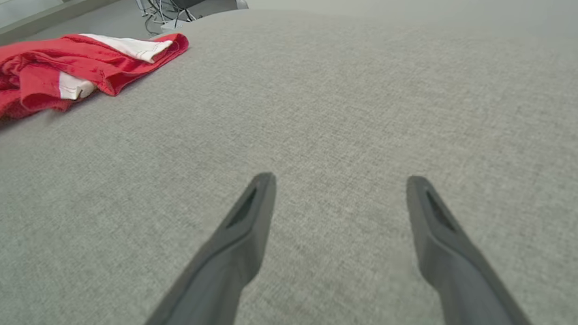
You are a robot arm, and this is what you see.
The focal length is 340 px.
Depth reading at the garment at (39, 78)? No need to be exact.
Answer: 31 cm
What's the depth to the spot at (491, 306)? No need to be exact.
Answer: 6 cm
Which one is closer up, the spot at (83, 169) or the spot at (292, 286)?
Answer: the spot at (292, 286)
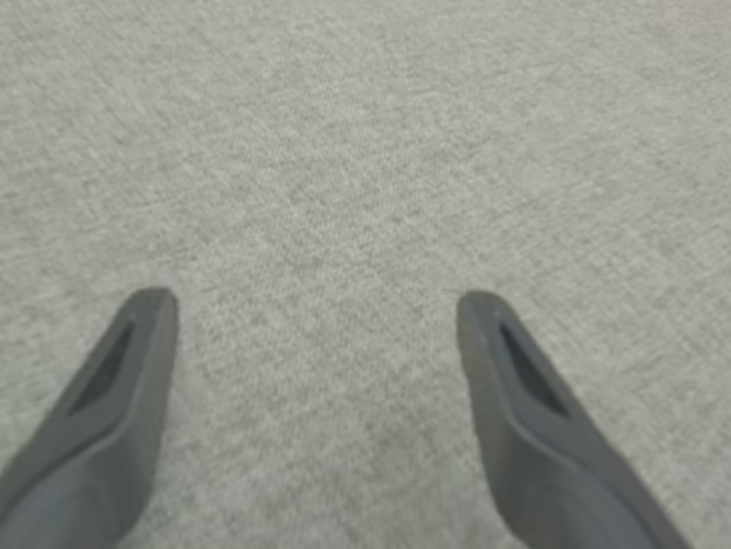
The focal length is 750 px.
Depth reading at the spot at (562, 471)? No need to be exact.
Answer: 8 cm
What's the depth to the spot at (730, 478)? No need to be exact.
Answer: 12 cm
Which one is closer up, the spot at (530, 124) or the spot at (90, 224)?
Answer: the spot at (90, 224)
